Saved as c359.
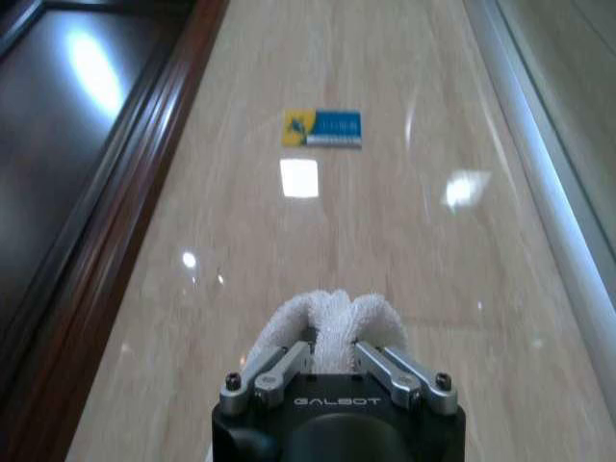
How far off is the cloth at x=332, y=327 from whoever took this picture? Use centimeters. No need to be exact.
18cm
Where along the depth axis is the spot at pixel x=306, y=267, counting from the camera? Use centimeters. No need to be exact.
37cm
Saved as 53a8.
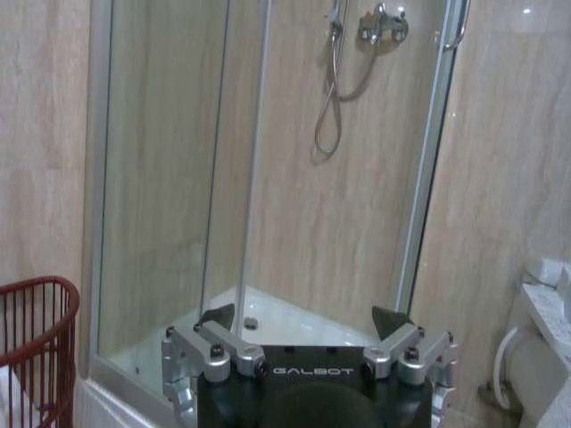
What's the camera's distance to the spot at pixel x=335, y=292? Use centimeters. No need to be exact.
137cm
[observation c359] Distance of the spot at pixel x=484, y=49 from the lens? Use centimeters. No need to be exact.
57cm
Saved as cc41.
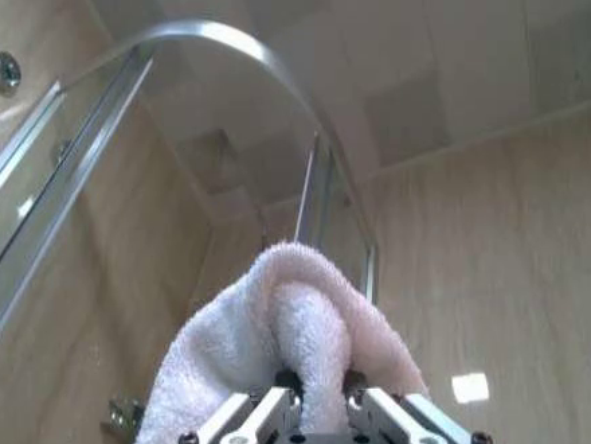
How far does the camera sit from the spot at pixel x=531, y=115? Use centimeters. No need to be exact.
151cm
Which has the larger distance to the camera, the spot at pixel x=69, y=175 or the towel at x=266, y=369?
The spot at pixel x=69, y=175
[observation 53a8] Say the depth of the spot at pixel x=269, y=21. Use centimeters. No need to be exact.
144cm
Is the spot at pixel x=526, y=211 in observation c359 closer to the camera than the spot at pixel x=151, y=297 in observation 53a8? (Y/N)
Y
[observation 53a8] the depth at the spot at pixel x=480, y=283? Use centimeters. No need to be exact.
117cm
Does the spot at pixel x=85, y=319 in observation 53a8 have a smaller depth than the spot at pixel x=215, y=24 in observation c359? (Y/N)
N
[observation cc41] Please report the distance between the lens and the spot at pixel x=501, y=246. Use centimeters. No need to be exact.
135cm
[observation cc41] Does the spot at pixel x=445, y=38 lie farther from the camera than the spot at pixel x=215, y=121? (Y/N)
N
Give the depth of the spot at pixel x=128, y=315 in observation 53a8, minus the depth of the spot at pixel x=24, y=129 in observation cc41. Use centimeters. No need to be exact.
-51cm
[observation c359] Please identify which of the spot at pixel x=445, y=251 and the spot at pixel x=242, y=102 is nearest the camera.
The spot at pixel x=445, y=251
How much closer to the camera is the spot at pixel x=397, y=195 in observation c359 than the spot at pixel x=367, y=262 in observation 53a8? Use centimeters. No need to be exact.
89cm
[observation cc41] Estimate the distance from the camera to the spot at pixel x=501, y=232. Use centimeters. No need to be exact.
138cm
